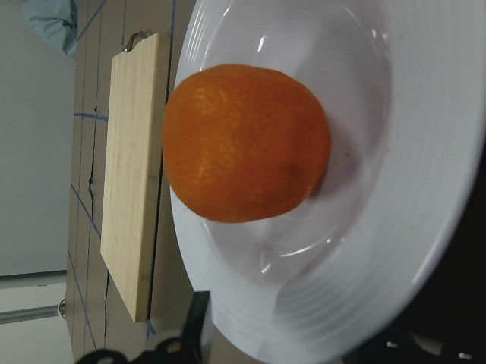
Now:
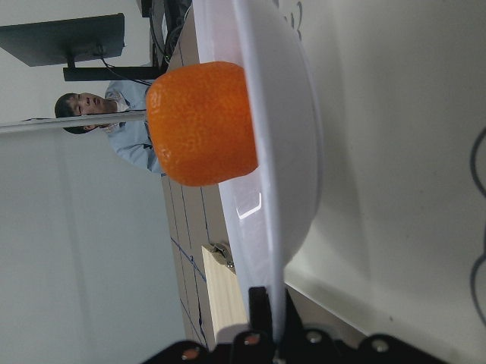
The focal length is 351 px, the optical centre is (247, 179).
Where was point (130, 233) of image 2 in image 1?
[26, 128]
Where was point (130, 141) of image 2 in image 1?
[49, 12]
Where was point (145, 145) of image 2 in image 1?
[65, 23]
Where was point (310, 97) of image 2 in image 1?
out of view
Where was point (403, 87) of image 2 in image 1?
out of view
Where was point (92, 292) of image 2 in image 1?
out of view
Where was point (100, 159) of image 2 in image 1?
[5, 34]
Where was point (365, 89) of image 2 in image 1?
out of view
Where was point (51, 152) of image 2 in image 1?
out of view
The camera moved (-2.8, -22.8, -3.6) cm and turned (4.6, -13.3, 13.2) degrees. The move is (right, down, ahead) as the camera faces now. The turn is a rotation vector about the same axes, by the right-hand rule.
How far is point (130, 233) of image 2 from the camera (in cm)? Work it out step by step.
In image 1: (26, 128)
Lens distortion: small
Without the rotation = (26, 128) rotated by (-4.6, 13.3, -13.2) degrees = (125, 198)
Parallax in y = 198 - 233 = -35 px
Pixels from centre = 198 - 179 = 19 px
Depth = (focal length * move down - pixels from centre * move ahead) / parallax = (351 * (-22.8) - 19 * (-3.6)) / (-35) = (-8002.8 - (-68.4)) / (-35) = -7934.4 / (-35) = 226.7 cm
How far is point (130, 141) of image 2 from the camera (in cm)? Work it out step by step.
In image 1: (49, 12)
Lens distortion: small
Without the rotation = (49, 12) rotated by (-4.6, 13.3, -13.2) degrees = (124, 94)
Parallax in y = 94 - 141 = -47 px
Pixels from centre = 94 - 179 = -85 px
Depth = (focal length * move down - pixels from centre * move ahead) / parallax = (351 * (-22.8) - (-85) * (-3.6)) / (-47) = (-8002.8 - 306) / (-47) = -8308.8 / (-47) = 176.8 cm
